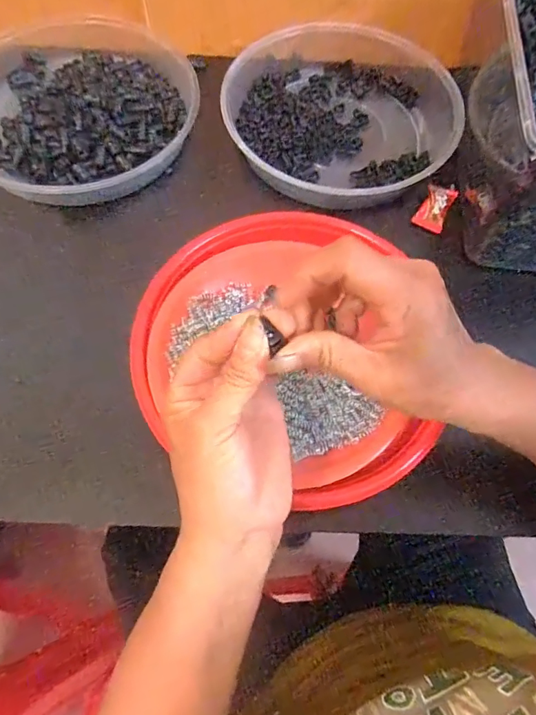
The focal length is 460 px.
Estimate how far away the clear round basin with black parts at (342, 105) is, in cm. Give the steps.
Edges: (221, 116), (464, 116)
Real size ~ 24.4 cm
Size in pixels = 464 - 221 = 243 px
Distance = focal length * real size / size in pixels = 460 * 24.4 / 243 = 46.2 cm
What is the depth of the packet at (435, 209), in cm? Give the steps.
Edges: (452, 186), (431, 233)
Real size ~ 4.8 cm
Size in pixels = sqrt((452 - 431)**2 + (233 - 186)**2) = 51 px
Distance = focal length * real size / size in pixels = 460 * 4.8 / 51 = 43.3 cm
